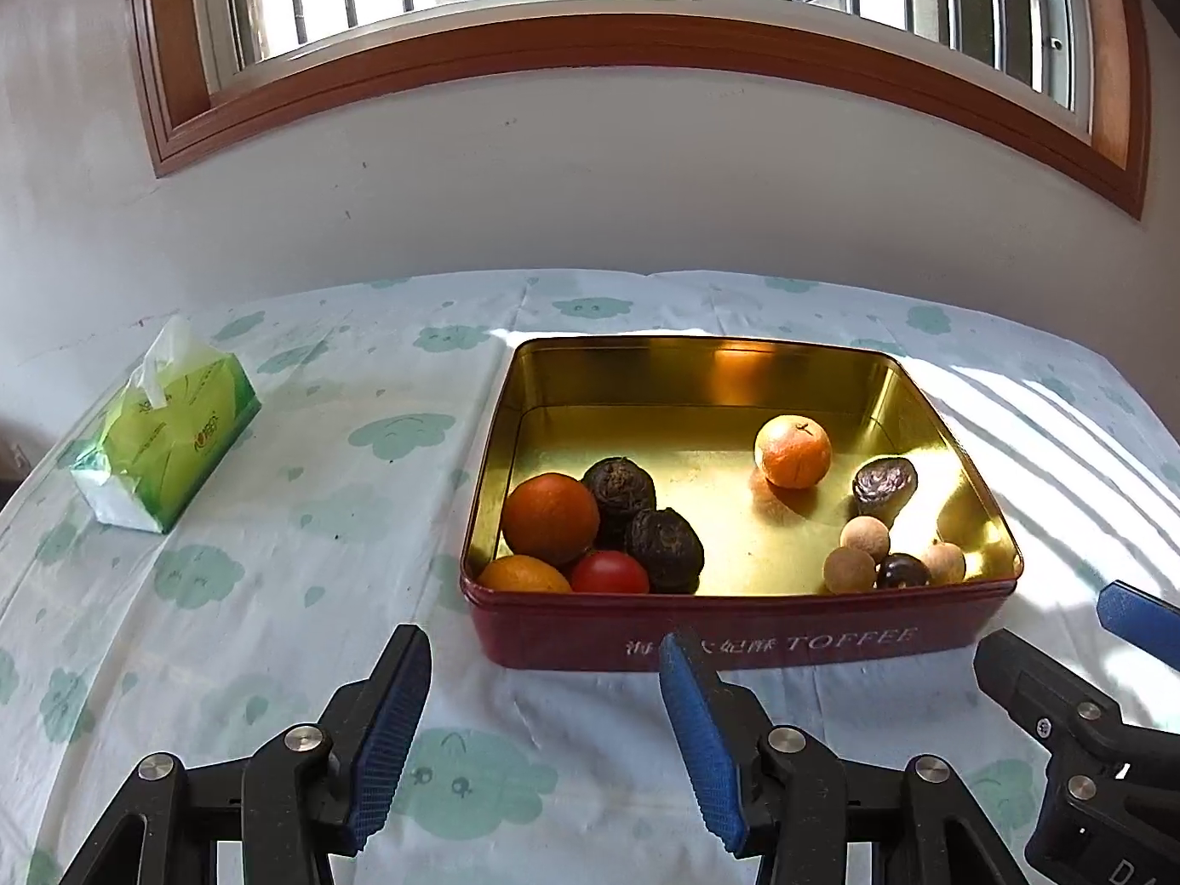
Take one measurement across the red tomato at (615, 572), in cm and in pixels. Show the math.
Physical span ≈ 3.0 cm
Opposite edges: (570, 572), (645, 572)
Apparent span = 645 − 570 = 75 px
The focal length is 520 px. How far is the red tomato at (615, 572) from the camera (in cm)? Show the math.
Distance from the camera = focal length × physical span / apparent span = 520 × 3.0 / 75 = 20.8 cm
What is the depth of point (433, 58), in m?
0.43
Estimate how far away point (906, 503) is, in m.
0.22
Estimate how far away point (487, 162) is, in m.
0.53
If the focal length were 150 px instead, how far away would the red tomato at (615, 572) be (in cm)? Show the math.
Distance from the camera = focal length × physical span / apparent span = 150 × 3.0 / 75 = 6.0 cm
